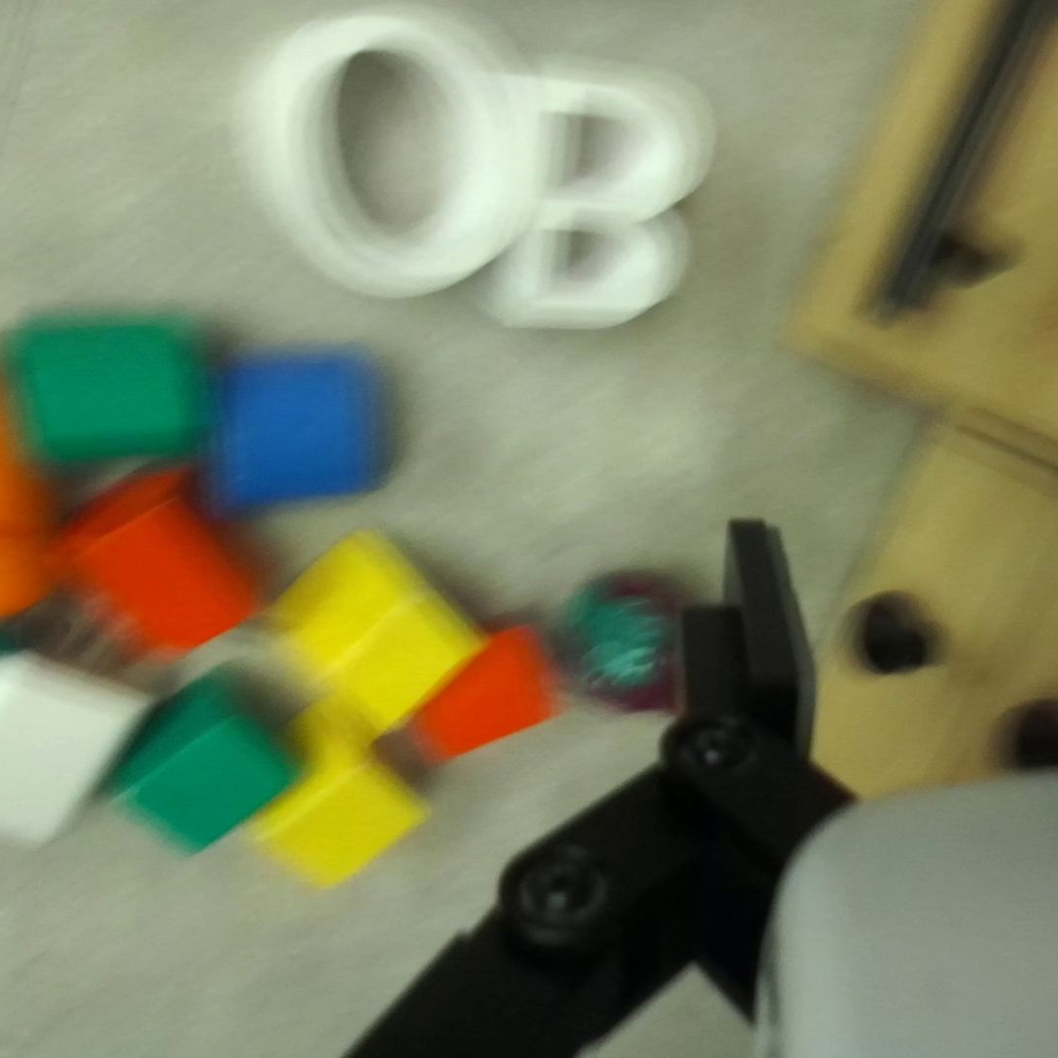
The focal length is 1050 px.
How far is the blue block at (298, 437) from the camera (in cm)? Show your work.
Physical size ≈ 4.0 cm
Edges: (294, 352), (302, 501)
Size in pixels = √((302 - 294)² + (501 - 352)²) = 149 px
Distance from the camera = focal length × physical size / size in pixels = 1050 × 4.0 / 149 = 28.2 cm
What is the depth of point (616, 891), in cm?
9.7
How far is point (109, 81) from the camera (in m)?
0.26
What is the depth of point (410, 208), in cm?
29.9
